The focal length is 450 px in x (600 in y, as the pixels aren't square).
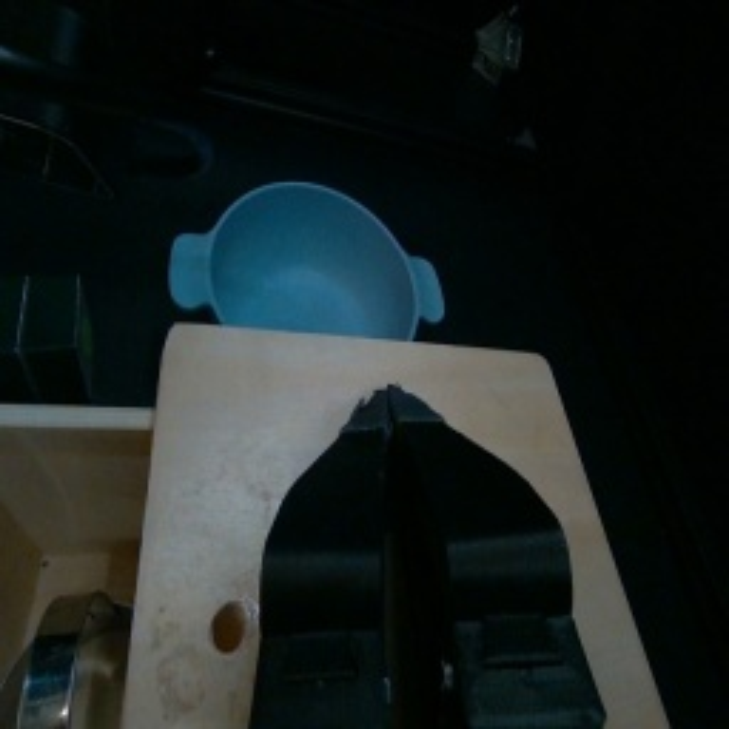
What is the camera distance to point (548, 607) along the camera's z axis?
71 mm

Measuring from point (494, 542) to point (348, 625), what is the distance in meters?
0.025

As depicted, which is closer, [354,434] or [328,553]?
[328,553]

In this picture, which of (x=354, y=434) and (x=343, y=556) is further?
(x=354, y=434)

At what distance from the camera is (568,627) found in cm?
7.1

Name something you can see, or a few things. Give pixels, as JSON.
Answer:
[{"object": "blue-grey bowl", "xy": [297, 263]}]

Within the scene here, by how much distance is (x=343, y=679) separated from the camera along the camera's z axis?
6.7cm

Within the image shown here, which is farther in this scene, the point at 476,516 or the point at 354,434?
the point at 354,434

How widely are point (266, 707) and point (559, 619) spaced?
0.153 ft

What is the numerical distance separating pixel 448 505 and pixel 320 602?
2.7 cm

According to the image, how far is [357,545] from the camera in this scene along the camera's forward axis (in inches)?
2.88

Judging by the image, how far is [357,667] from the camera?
6.8cm

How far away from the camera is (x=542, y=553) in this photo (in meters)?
0.072

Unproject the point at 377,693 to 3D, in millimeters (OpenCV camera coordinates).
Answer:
(2, 36, 65)

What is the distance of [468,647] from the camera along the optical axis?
0.228 feet

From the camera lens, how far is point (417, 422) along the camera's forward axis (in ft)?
0.376

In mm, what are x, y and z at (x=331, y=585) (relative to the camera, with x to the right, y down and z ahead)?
(-5, 26, 71)

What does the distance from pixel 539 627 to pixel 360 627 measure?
0.029m
